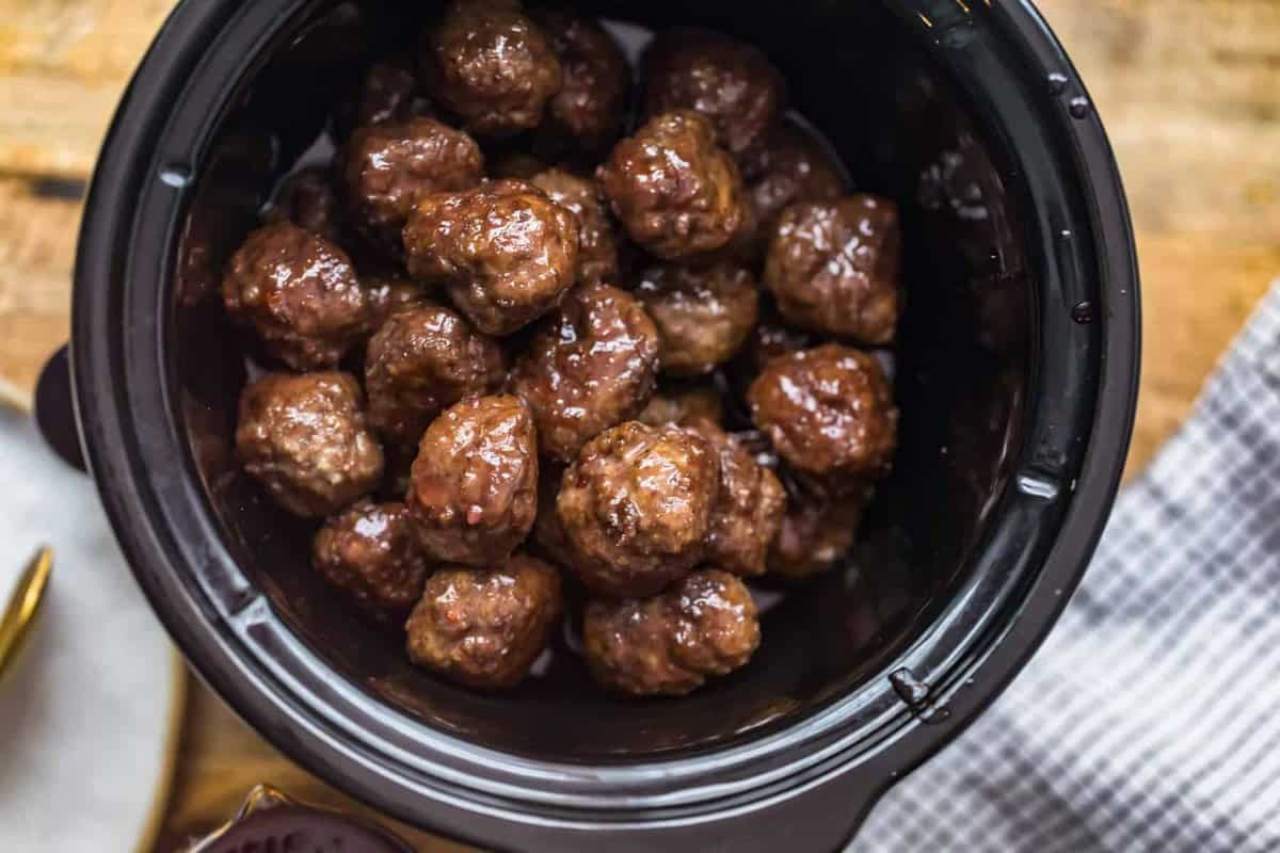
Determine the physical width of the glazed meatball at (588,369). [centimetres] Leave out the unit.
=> 3.4
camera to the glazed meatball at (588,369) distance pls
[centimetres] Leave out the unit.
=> 37.2
